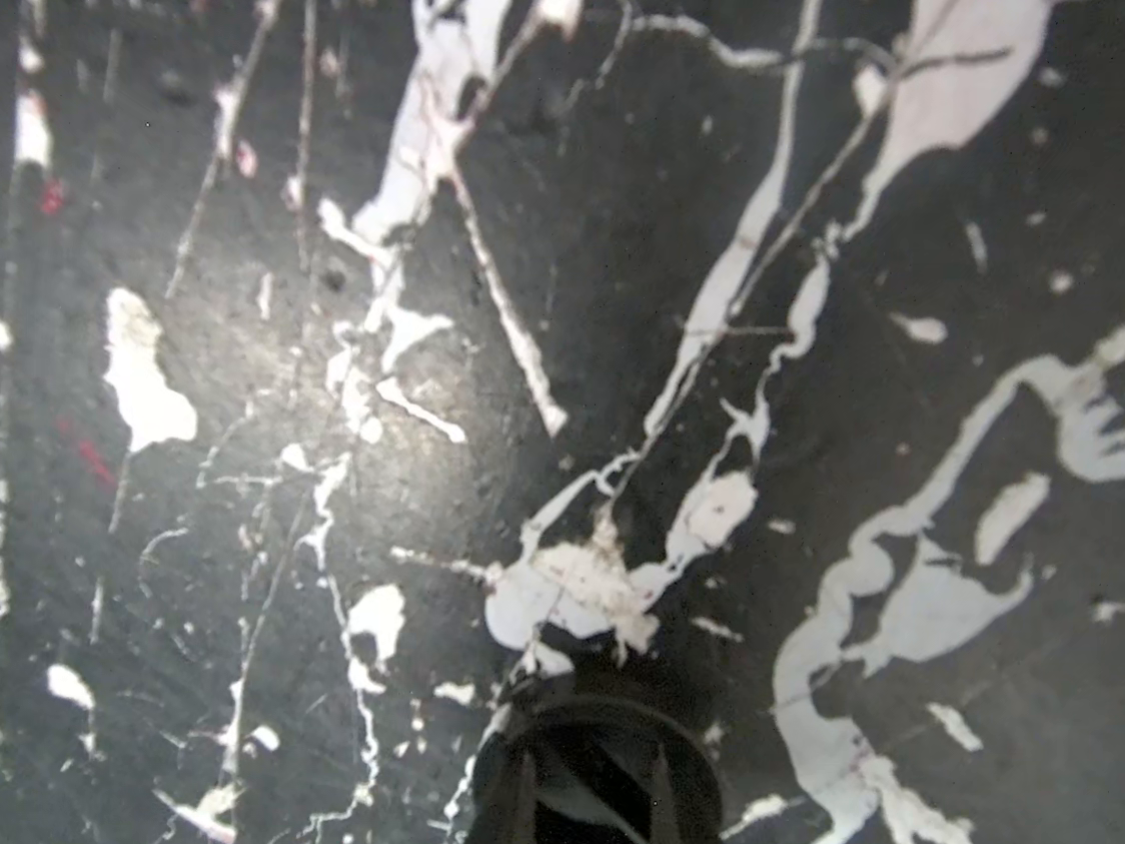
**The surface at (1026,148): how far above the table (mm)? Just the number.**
0

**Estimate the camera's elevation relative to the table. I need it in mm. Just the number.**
75

